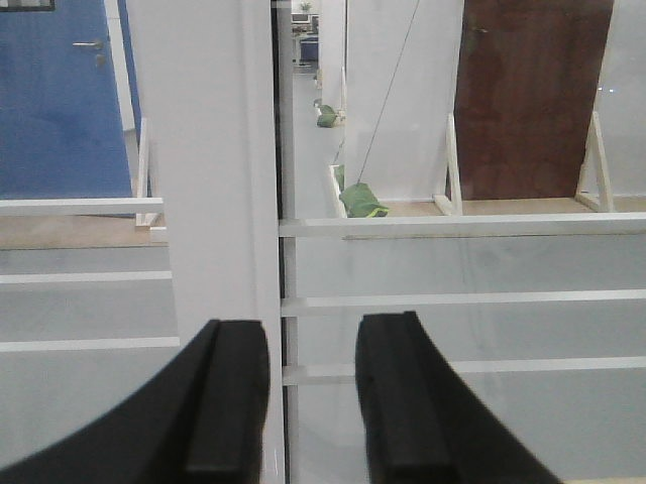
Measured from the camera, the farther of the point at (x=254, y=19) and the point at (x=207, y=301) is the point at (x=207, y=301).
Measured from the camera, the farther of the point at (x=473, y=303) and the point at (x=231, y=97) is the point at (x=473, y=303).
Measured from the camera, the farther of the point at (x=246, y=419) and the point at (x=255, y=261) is the point at (x=255, y=261).
